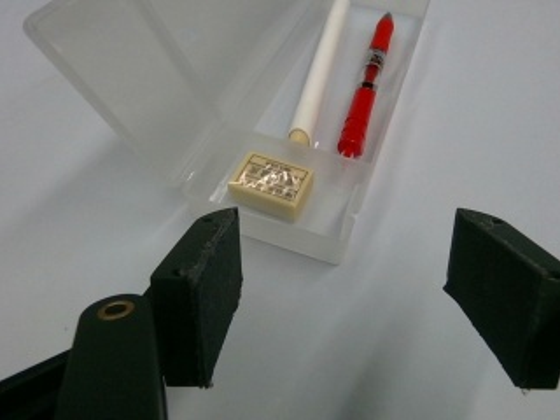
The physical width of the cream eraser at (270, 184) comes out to 0.03 m.
